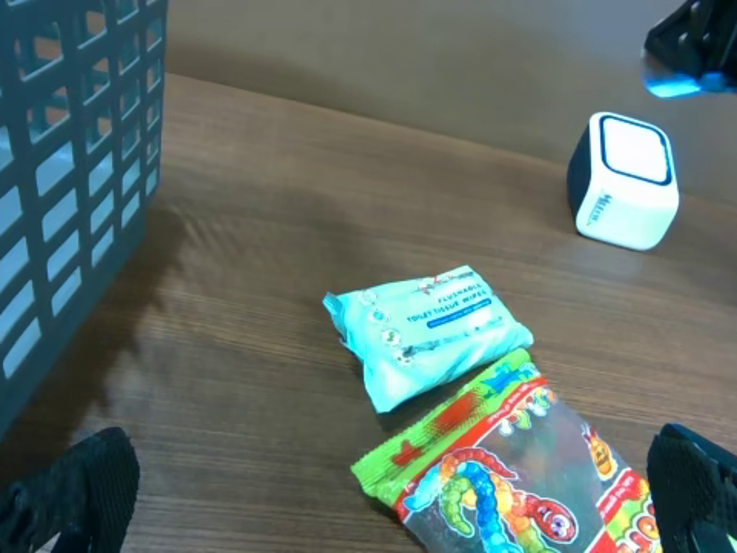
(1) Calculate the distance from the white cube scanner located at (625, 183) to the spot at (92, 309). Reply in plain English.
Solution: Close to 44.4cm.
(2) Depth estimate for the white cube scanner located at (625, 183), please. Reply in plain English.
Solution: Maybe 45.2cm.
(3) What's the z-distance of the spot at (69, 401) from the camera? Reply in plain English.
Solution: About 25.8cm.
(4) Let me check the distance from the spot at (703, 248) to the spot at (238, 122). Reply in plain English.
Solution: It's about 51.1cm.
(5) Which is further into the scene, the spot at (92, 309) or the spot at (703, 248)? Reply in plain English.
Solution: The spot at (703, 248) is further.
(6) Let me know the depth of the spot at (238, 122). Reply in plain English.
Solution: Around 52.5cm.
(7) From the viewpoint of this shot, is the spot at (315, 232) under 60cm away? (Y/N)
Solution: Y
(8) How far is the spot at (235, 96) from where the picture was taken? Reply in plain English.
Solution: I'd estimate 57.3cm.
